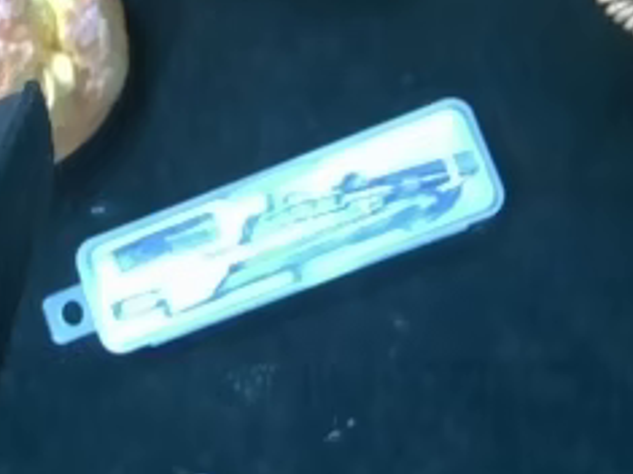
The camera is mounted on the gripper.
How far does the point at <162, 429> lie from the point of view of this shot? (in cm)
Answer: Roughly 26.9 cm.
What is the depth value of the point at <241, 243>? (in cm)
Answer: Somewhere near 26.0 cm.
What depth does the camera see the point at <583, 426> at? (in cm)
Answer: The point at <583, 426> sits about 24.9 cm away.
What's the depth to the point at <117, 47>? (in cm)
Answer: Roughly 25.7 cm.
